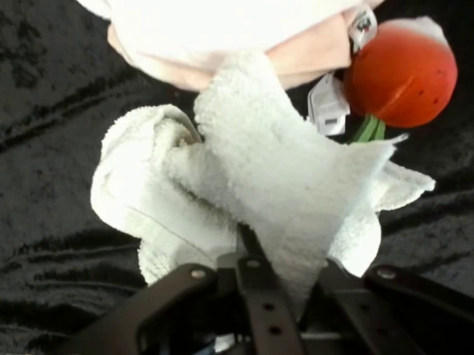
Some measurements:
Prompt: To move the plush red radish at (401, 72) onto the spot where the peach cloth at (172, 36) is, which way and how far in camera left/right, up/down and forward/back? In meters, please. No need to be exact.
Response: Left 0.16 m, then up 0.02 m, then back 0.02 m.

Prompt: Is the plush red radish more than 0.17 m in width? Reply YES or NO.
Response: NO.

